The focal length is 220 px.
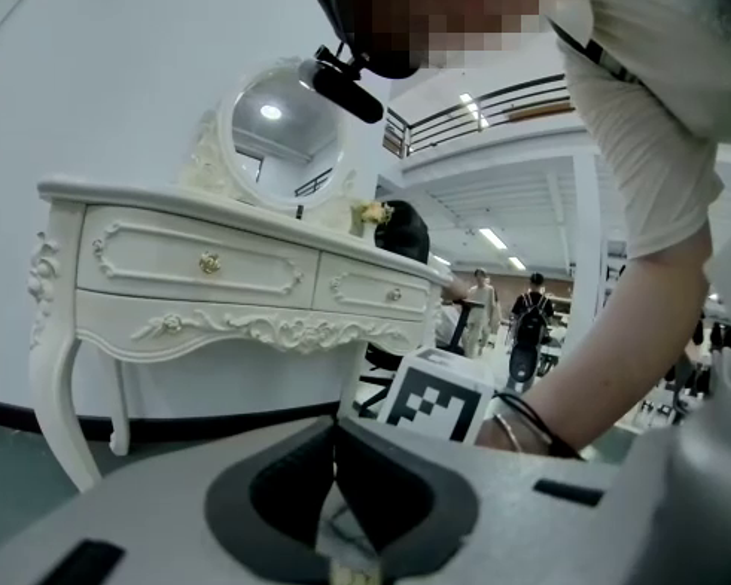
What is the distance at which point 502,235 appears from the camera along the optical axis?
182.55 inches

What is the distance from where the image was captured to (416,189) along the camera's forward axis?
340.0cm

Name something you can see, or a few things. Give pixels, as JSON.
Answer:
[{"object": "round mirror", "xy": [280, 128]}]

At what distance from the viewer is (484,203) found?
12.013 ft

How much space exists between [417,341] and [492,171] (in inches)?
111.85

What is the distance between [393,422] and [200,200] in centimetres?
35.3

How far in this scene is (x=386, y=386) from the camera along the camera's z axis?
54.35 inches

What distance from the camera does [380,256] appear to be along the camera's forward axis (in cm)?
51.2

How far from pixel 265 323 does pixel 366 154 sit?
96.9cm

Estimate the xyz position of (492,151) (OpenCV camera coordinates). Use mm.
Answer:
(1547, -1702, 2343)

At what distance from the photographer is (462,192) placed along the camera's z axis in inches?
139.78

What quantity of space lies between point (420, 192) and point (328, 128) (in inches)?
118.22

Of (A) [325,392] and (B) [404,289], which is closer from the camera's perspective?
(B) [404,289]

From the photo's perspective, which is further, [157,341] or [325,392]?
[325,392]

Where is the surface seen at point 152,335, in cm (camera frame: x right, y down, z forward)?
(-30.2, 5.8, 23.4)

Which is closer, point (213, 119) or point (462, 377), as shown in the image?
point (462, 377)

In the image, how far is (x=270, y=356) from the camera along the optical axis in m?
0.812

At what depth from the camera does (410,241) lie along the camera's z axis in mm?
1004
